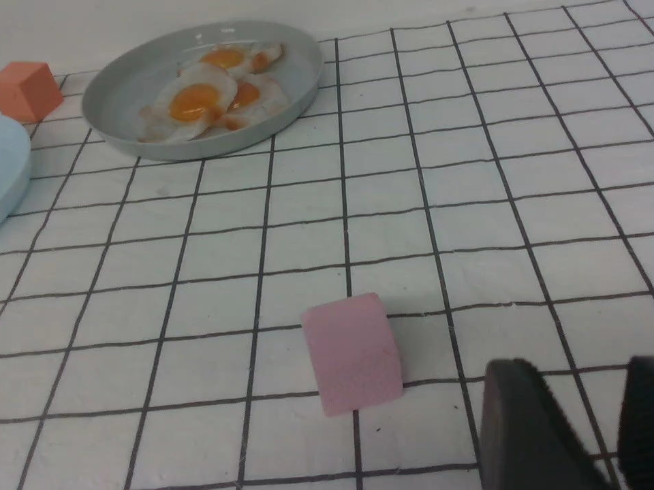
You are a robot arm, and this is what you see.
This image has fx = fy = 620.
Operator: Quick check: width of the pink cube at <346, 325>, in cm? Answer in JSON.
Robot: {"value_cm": 3.4}
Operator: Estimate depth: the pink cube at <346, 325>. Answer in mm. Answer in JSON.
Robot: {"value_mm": 259}
